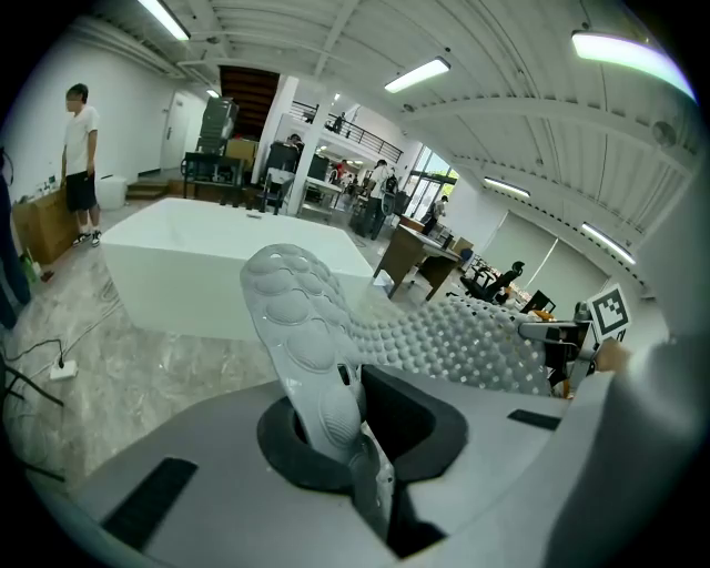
- lens-to-spot at (270, 135) distance (cm): 250
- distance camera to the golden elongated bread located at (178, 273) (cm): no golden elongated bread visible
- tub pixel: (222, 260)
- depth reading for the spot at (460, 208) (cm): 483
